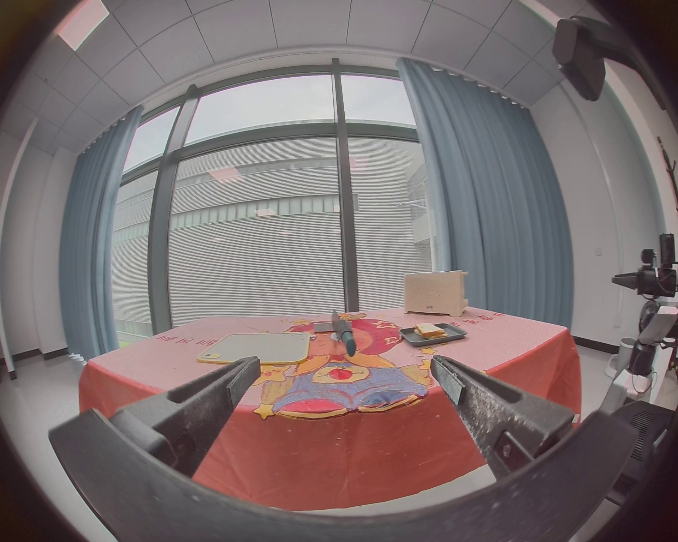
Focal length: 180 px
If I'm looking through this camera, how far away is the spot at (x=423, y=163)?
118.8 centimetres
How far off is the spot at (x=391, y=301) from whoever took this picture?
117.1 centimetres
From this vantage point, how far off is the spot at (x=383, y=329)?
54.5 centimetres
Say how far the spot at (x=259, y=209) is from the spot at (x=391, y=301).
107.1 centimetres
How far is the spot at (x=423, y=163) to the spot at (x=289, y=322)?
138.8 centimetres
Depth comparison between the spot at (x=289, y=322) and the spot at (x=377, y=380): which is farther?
The spot at (x=289, y=322)
